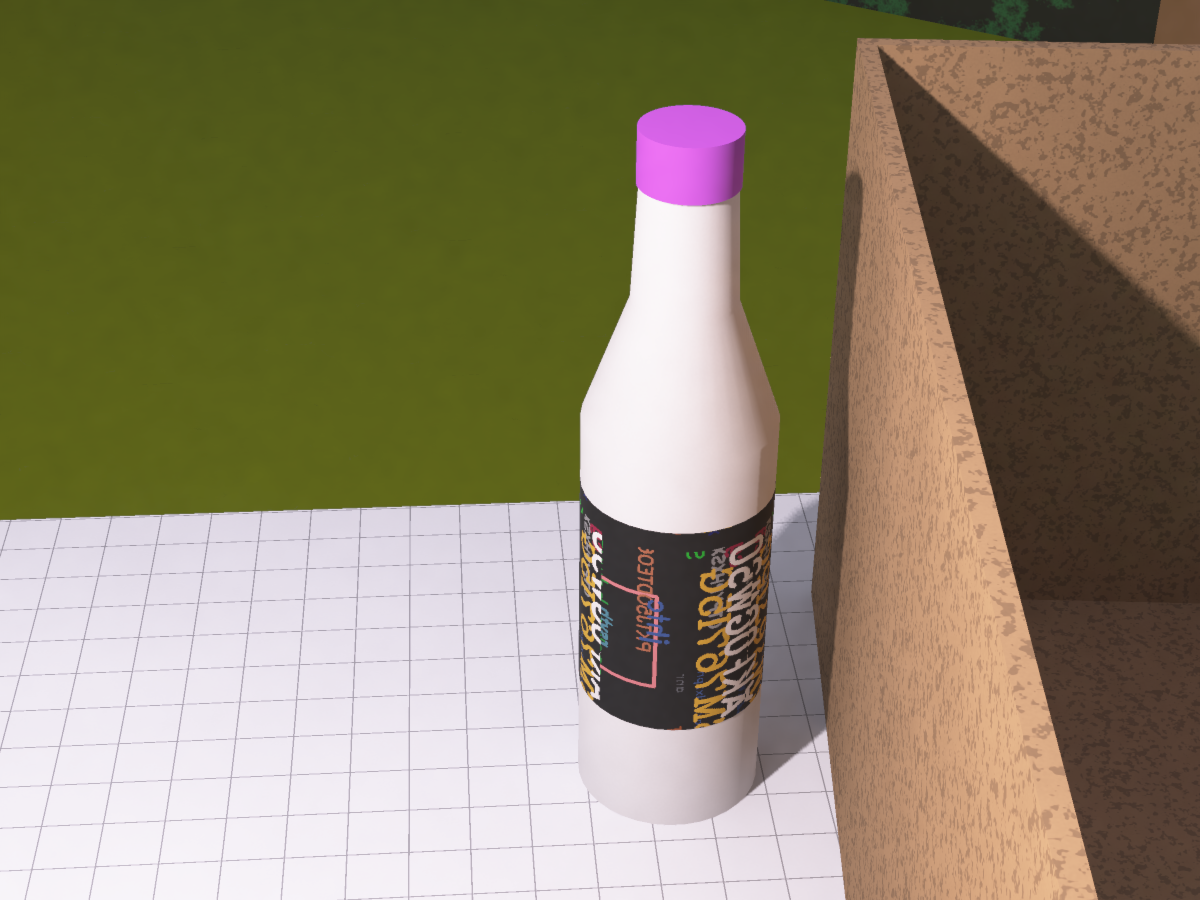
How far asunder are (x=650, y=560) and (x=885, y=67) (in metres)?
0.18

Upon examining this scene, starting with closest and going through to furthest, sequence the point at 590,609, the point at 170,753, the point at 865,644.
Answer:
the point at 865,644 → the point at 590,609 → the point at 170,753

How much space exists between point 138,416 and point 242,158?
2.556 ft

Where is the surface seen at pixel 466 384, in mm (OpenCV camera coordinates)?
(-171, -84, 2568)

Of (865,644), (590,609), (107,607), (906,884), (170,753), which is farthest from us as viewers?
(107,607)

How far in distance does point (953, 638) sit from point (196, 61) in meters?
3.24

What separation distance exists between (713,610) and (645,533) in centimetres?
3.5

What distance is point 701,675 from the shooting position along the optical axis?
2.038ft

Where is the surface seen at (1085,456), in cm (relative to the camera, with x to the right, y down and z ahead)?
(17.4, 0.2, 72.0)

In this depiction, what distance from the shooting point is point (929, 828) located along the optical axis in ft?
1.51

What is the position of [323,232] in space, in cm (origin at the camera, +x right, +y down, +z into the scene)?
(-40.4, -31.8, 293.3)

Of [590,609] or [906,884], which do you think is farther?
[590,609]

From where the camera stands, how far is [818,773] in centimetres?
67.5

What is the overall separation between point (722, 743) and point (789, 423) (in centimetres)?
187.0

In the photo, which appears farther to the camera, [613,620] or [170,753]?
[170,753]

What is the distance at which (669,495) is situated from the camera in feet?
1.92

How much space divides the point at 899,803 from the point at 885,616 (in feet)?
0.19

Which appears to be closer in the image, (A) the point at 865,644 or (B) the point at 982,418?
(A) the point at 865,644

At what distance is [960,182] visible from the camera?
2.179 feet

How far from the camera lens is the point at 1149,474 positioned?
2.373ft

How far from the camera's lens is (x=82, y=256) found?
285.9 cm

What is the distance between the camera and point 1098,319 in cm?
69.0

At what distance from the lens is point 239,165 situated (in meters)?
3.13
